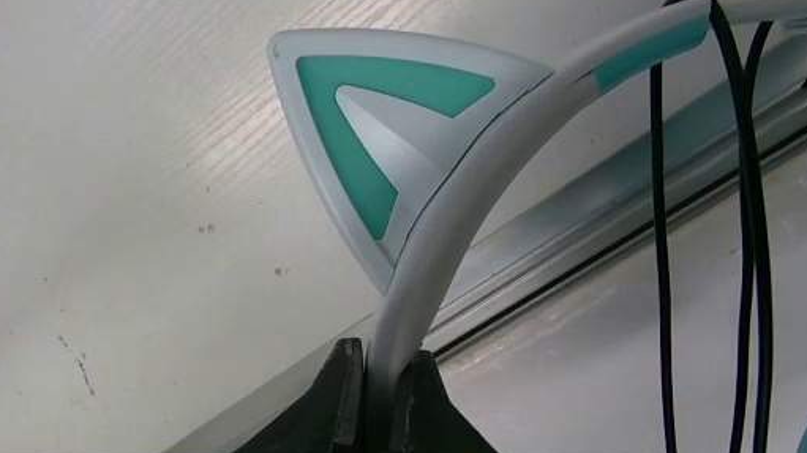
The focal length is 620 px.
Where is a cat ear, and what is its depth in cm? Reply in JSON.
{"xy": [387, 109], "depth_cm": 12.0}
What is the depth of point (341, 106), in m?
0.120
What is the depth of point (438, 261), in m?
0.120
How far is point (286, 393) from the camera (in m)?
0.344
